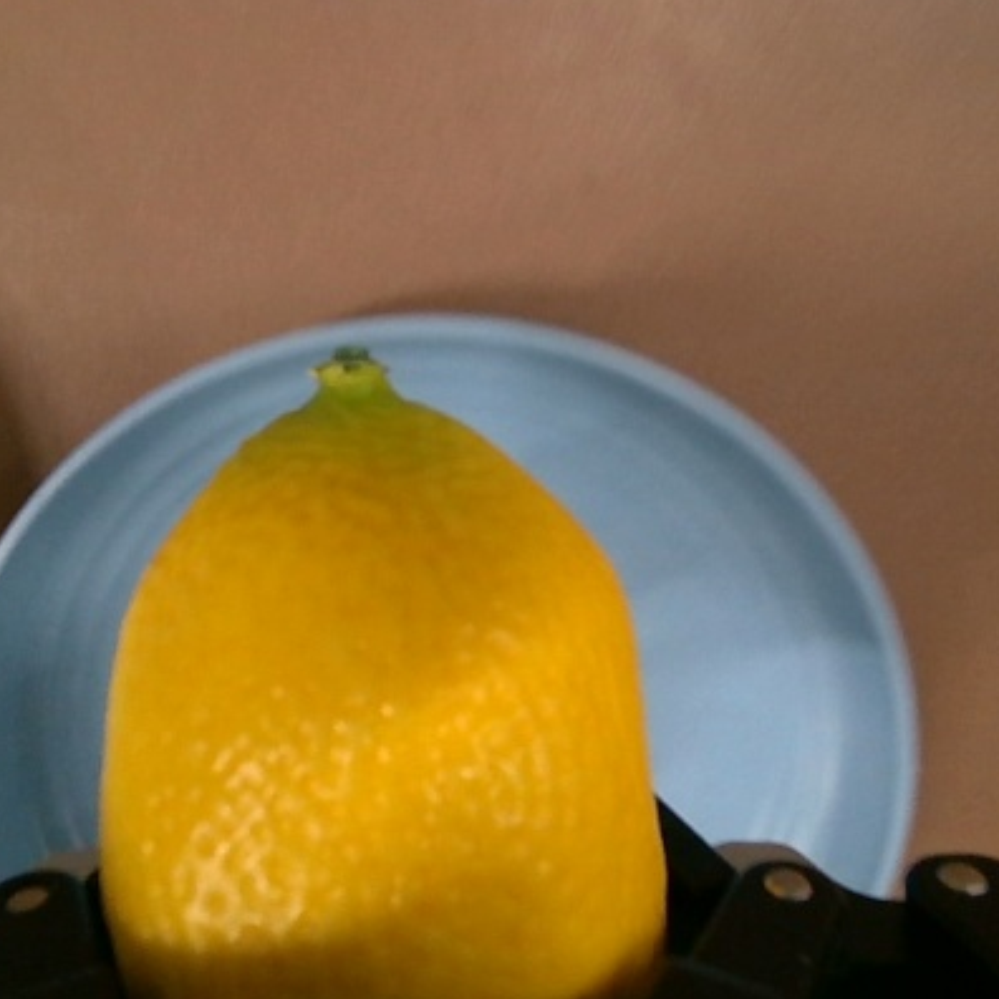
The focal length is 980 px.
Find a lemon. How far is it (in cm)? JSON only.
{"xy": [377, 788], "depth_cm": 8.0}
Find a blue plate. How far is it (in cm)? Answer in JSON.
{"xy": [770, 636], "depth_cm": 20.5}
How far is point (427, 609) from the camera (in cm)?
8.6
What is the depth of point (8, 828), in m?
0.20
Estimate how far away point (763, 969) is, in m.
0.09
